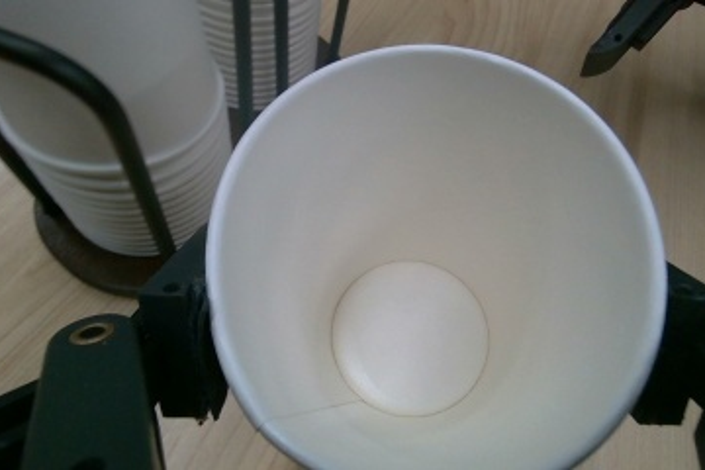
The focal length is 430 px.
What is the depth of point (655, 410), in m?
0.076
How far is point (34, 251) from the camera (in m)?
0.195
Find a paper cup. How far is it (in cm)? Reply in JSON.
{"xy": [431, 263], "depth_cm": 13.8}
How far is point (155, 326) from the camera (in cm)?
7.1
